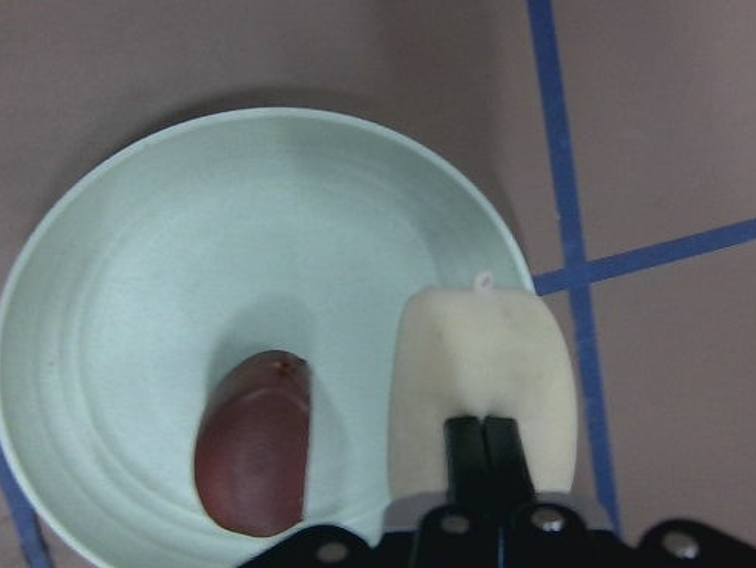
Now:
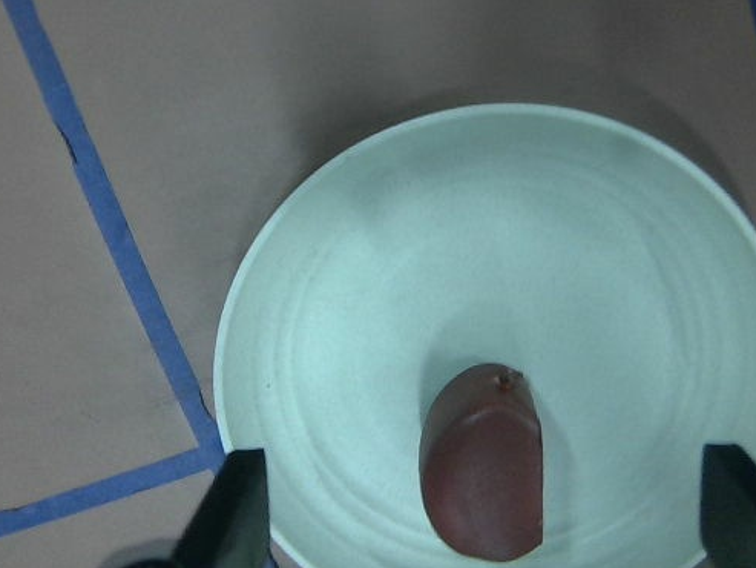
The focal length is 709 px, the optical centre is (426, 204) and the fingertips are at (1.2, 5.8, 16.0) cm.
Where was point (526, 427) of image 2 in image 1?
[298, 408]
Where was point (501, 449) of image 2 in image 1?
[272, 427]
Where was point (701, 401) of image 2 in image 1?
[467, 393]
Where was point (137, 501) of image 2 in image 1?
out of view
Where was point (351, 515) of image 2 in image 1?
[127, 494]
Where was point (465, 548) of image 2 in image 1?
[230, 523]
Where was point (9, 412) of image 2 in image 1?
out of view
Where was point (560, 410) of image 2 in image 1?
[340, 398]
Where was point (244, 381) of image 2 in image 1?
[24, 358]
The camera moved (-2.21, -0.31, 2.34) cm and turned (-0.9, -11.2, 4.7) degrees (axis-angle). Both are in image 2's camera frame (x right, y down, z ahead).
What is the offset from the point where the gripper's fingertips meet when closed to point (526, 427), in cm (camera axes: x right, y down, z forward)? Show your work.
In image 1: (298, 408)
Lens distortion: small
With the camera's turn undone = (298, 408) rotated by (0.9, 11.2, -4.7) degrees = (454, 397)
Parallax in x = 454 − 526 = -72 px
Pixels from centre = 454 − 426 = 28 px
Depth = (focal length × move right − pixels from centre × move ahead) / parallax = (709 × (-2.21) − 28 × 2.34) / (-72) = (-1566.89 − 65.52) / (-72) = -1632.41 / (-72) = 22.7 cm
Right of the camera = (x − centre x) × depth / focal length = (526 − 426) × 22.7 / 709 = 3.2 cm
Down from the camera = (y − centre y) × depth / focal length = (427 − 204) × 22.7 / 709 = 7.1 cm
Offset = (right, down, depth) − fingertips = (3.2, 7.1, 22.7) − (1.2, 5.8, 16.0) = (2.0, 1.3, 6.7) cm
Would the fingertips close on that exact spot? no
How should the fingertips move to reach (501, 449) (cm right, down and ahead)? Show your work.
In image 1: (272, 427)
Lens distortion: small
With the camera's turn undone = (272, 427) rotated by (0.9, 11.2, -4.7) degrees = (431, 416)
Parallax in x = 431 − 501 = -70 px
Pixels from centre = 431 − 426 = 5 px
Depth = (focal length × move right − pixels from centre × move ahead) / parallax = (709 × (-2.21) − 5 × 2.34) / (-70) = (-1566.89 − 11.7) / (-70) = -1578.59 / (-70) = 22.6 cm
Right of the camera = (x − centre x) × depth / focal length = (501 − 426) × 22.6 / 709 = 2.4 cm
Down from the camera = (y − centre y) × depth / focal length = (449 − 204) × 22.6 / 709 = 7.8 cm
Offset = (right, down, depth) − fingertips = (2.4, 7.8, 22.6) − (1.2, 5.8, 16.0) = (1.2, 2.0, 6.6) cm
Would the fingertips close on that exact spot? no
